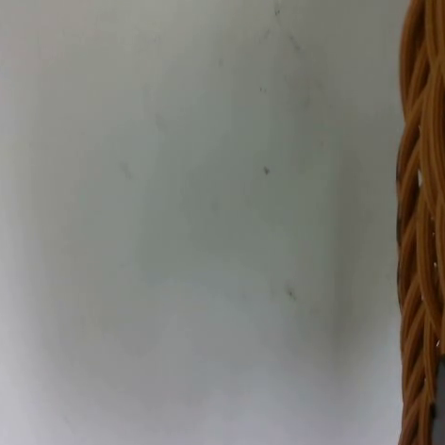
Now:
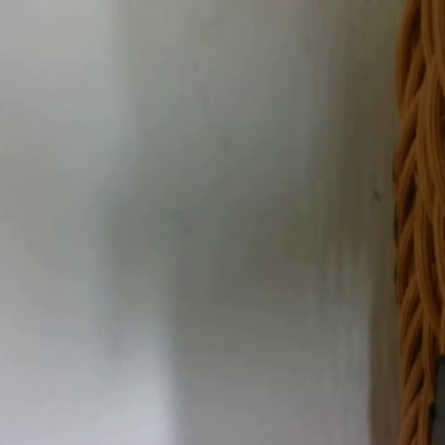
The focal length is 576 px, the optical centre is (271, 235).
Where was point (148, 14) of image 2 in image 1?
[113, 44]
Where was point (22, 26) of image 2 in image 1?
[33, 45]
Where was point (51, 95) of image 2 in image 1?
[47, 88]
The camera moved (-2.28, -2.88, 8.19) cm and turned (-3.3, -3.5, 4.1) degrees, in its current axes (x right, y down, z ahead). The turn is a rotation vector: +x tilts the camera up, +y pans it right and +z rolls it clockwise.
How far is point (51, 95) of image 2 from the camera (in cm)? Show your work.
Match in image 1: (47, 88)
Lens distortion: small
Without the rotation = (47, 88) rotated by (3.3, 3.5, -4.1) degrees = (73, 71)
Parallax in y = 71 - 95 = -24 px
Pixels from centre = 71 - 235 = -164 px
Depth = (focal length * move down - pixels from centre * move ahead) / parallax = (576 * (-2.88) - (-164) * 8.19) / (-24) = (-1658.88 - (-1343.16)) / (-24) = -315.72 / (-24) = 13.2 cm
